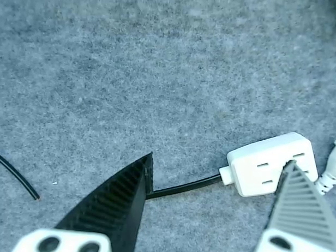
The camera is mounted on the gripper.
What's the camera's distance to the outlet seen at column 264, row 161? I need it in millimetres. Answer: Relative to the camera, the outlet seen at column 264, row 161 sits at a depth of 150 mm.
From the camera, how far is the spot at pixel column 174, row 56? I need it in millimetres. Answer: Measured from the camera, the spot at pixel column 174, row 56 is 161 mm away.
Compute the norm of the vector from the outlet seen at column 264, row 161 to the spot at pixel column 65, row 67. I need it in millimetres. Answer: The Euclidean distance from the outlet seen at column 264, row 161 to the spot at pixel column 65, row 67 measures 142 mm.
Where along the depth axis is the spot at pixel column 215, row 52, counting from the camera? I need it in millimetres. Answer: The range from the camera to the spot at pixel column 215, row 52 is 159 mm.
distance camera the spot at pixel column 278, row 102
I need it in millimetres. Answer: Looking through the camera, the spot at pixel column 278, row 102 is about 163 mm away.
Find the distance between the spot at pixel column 262, row 55 and the camera. I need it in millimetres. Answer: In this image, the depth of the spot at pixel column 262, row 55 is roughly 158 mm.
What is the distance between the camera and the spot at pixel column 333, row 35? I need it in millimetres. Answer: From the viewpoint of this photo, the spot at pixel column 333, row 35 is 153 mm away.
